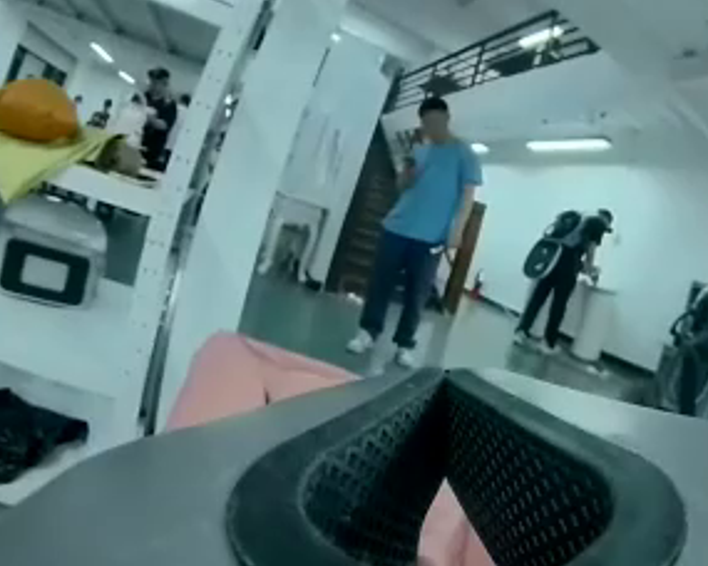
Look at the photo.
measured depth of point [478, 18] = 3.56 meters.
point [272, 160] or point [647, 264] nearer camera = Point [272, 160].
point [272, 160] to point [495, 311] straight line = 3.73 meters.
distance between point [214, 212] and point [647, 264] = 3.52 meters.
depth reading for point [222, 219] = 1.20 meters.
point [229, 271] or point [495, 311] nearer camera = Point [229, 271].
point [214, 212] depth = 1.19 meters.
